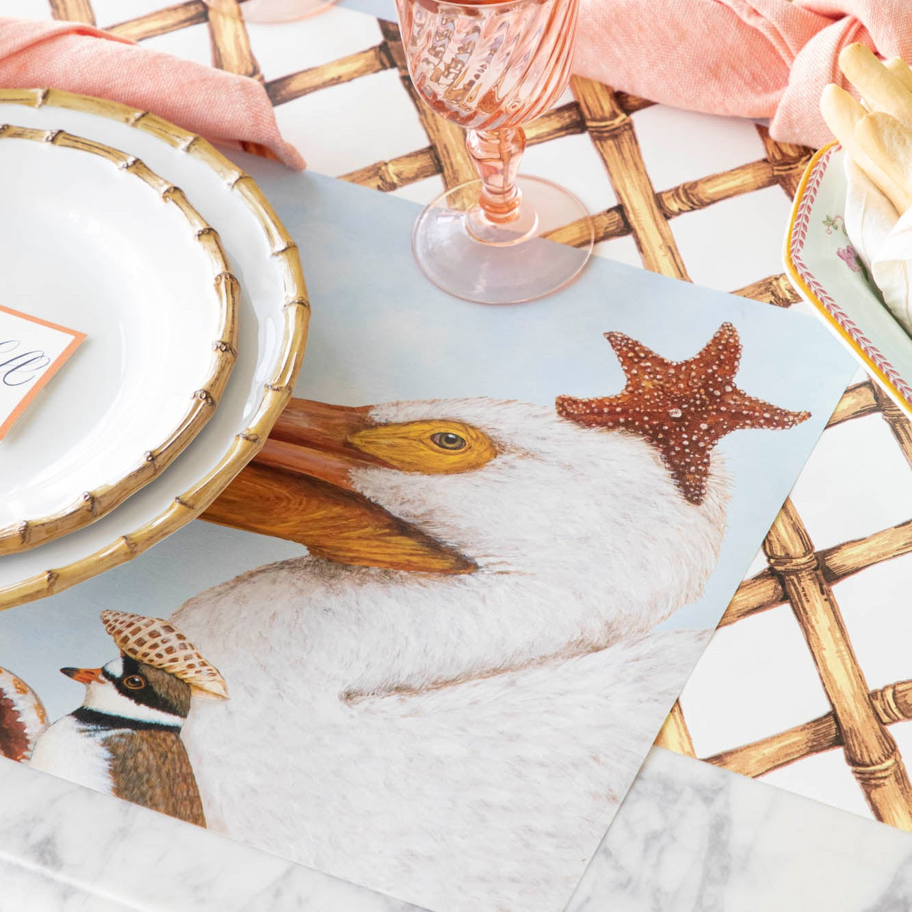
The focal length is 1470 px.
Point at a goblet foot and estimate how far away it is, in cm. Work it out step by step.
Location: (501, 247)
Opposite edges: (413, 249), (592, 238)
Apparent span = √((592 − 413)² + (249 − 238)²) = 179 px
Physical span ≈ 7.4 cm
Distance = focal length × physical span ÷ apparent span = 1470 × 7.4 ÷ 179 = 60.8 cm
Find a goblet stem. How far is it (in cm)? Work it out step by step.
Location: (498, 170)
Opposite edges: (494, 129), (503, 224)
Apparent span = √((503 − 494)² + (224 − 129)²) = 95 px
Physical span ≈ 3.8 cm
Distance = focal length × physical span ÷ apparent span = 1470 × 3.8 ÷ 95 = 58.8 cm
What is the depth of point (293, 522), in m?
0.54
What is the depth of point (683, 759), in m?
0.50
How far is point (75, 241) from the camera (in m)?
0.55
